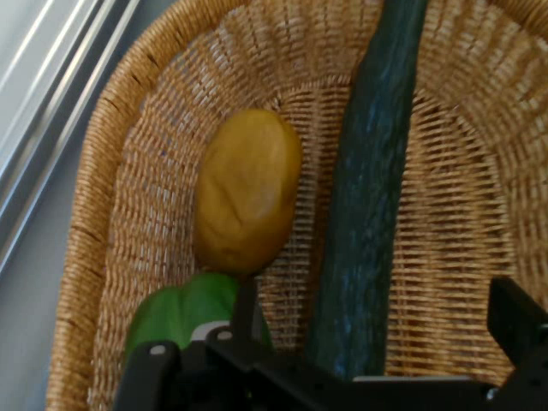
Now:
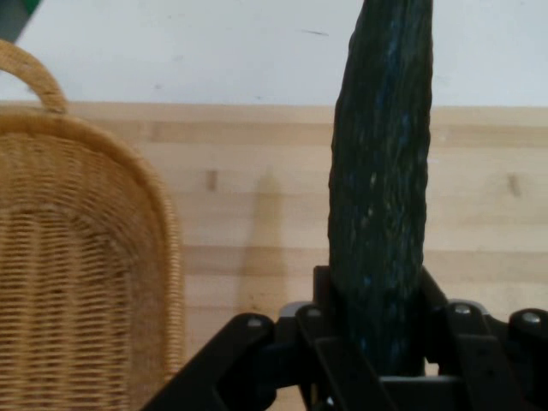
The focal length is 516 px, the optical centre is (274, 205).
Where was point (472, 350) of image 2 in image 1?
on the gripper
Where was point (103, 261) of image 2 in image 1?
[453, 143]
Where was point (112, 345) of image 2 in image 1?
[485, 246]
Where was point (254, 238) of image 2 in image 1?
out of view
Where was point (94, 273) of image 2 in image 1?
[444, 157]
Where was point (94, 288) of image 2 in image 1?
[447, 176]
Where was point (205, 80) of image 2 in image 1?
out of view
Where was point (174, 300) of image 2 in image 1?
out of view
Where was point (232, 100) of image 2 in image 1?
out of view
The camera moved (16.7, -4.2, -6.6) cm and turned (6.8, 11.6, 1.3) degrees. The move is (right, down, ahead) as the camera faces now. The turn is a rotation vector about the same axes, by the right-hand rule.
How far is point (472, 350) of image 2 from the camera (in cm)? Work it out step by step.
In image 1: it moves with the camera, so can't triangulate
Depth by eye ≈ 11.1 cm
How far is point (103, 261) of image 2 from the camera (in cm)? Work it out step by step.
In image 1: (453, 143)
Lens distortion: small
Corrected for the turn = (453, 143) rotated by (-6.8, -11.6, -1.3) degrees = (341, 204)
Parallax in x = 341 − 103 = 238 px
Pixels from centre = 341 − 274 = 67 px
Depth = (focal length × move right − pixels from centre × move ahead) / parallax = (516 × 16.7 − 67 × (-6.6)) / 238 = (8617.2 − (-442.2)) / 238 = 9059.4 / 238 = 38.1 cm
